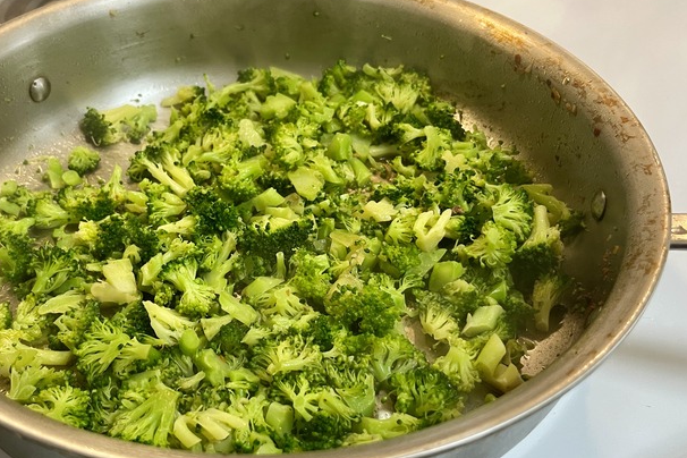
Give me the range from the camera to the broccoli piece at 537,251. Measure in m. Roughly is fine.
Approximately 0.38 metres.
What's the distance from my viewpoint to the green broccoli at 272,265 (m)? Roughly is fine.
Roughly 0.38 metres.
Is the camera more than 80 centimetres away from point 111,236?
No.
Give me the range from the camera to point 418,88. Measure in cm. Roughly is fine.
The depth is 44 centimetres.
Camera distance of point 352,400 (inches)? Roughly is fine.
Maybe 13 inches.
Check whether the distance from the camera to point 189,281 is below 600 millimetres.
Yes.
